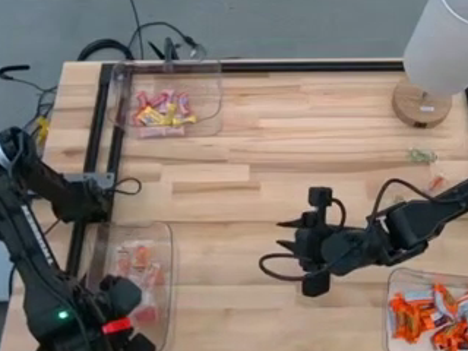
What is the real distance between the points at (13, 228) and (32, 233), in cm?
2.4
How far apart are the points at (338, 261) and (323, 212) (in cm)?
14.2
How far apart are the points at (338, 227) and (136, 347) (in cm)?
38.3
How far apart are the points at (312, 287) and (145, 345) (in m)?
0.288
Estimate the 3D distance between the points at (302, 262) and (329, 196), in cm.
13.2
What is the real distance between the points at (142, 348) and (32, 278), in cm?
23.3
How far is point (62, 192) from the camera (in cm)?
83.5
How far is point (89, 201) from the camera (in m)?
0.903
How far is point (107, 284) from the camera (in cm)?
77.6
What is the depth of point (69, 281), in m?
0.640
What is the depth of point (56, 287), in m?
0.618
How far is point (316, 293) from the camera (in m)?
0.779
